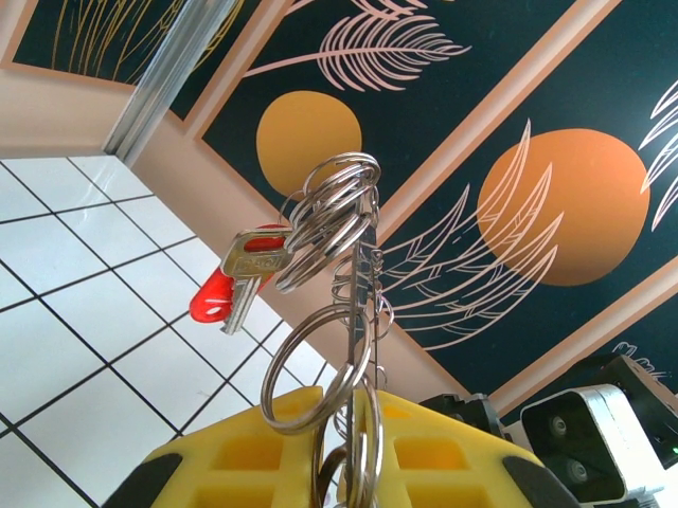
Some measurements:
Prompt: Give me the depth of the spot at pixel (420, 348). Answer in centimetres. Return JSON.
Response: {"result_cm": 71.4}

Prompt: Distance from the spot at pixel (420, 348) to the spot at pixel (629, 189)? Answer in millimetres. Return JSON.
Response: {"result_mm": 390}

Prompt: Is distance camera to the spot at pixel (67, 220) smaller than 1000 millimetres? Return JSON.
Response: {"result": true}

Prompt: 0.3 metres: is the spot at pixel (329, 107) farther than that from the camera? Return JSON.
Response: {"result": true}

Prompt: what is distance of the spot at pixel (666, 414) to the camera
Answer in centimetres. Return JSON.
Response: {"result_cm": 22.8}

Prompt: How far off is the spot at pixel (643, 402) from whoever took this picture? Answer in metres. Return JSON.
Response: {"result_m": 0.233}

